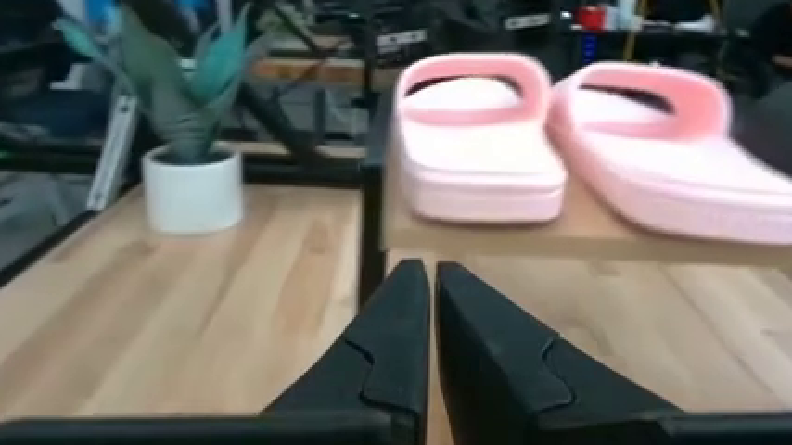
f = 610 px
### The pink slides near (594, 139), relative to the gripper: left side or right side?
right

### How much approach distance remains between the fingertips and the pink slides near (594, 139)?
23.8 centimeters

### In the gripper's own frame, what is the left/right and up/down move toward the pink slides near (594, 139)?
10.9 centimeters to the right, then 4.3 centimeters down

